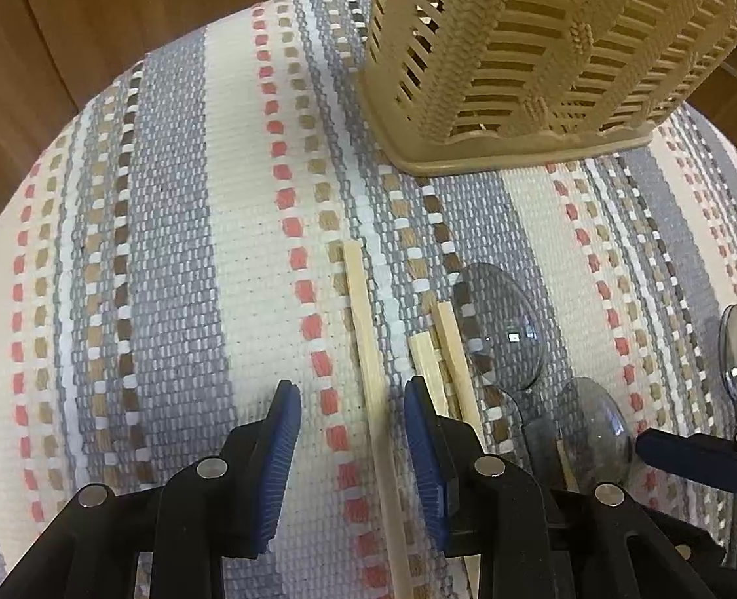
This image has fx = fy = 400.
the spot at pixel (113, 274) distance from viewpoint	13.4 cm
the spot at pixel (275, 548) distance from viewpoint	11.4 cm
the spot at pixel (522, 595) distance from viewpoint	4.7 cm
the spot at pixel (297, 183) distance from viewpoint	15.6 cm
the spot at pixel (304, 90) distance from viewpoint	17.2 cm
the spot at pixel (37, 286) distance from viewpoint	12.7 cm
